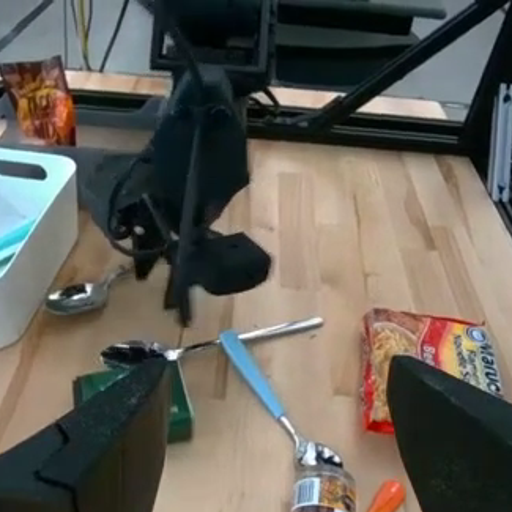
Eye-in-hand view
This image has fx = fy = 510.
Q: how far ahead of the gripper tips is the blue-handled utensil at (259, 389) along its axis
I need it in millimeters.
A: 265
